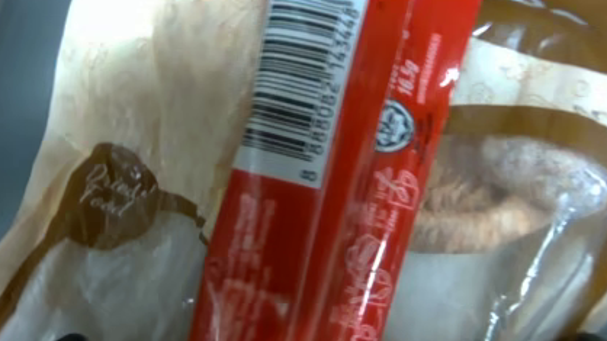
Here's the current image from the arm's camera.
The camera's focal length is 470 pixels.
> Give me the range from the camera to the spot at pixel (302, 150). (Unit: centimeters)
Roughly 7.3 centimeters from the viewpoint.
> Quick one: depth of the spot at pixel (312, 42) in centimeters?
The camera is 7.5 centimeters from the spot at pixel (312, 42).
> How far away does the spot at pixel (555, 71) sit from the point where this was shot in centimeters?
Close to 7.5 centimeters.
> In this picture, how far from the camera is the spot at pixel (278, 229) in centimeters?
The camera is 7.2 centimeters from the spot at pixel (278, 229).
> Depth estimate for the spot at pixel (587, 322), please. (Unit: centimeters)
Close to 8.4 centimeters.
> How much distance separates the camera from the spot at pixel (553, 205) in centimeters?
The spot at pixel (553, 205) sits about 7.7 centimeters away.
> How much distance separates the camera from the spot at pixel (53, 334) in centimeters?
I'd estimate 9.1 centimeters.
